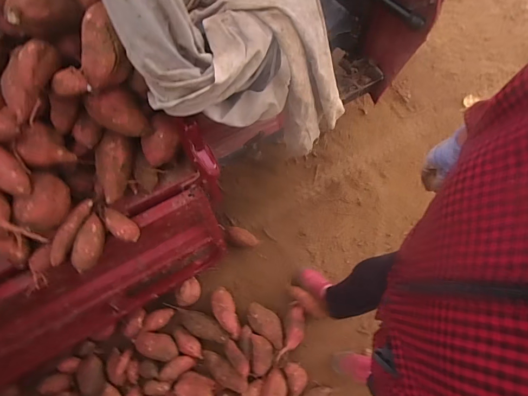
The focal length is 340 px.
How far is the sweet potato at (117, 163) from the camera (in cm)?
82.3
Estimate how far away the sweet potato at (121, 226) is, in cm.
84.3
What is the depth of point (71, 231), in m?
0.780
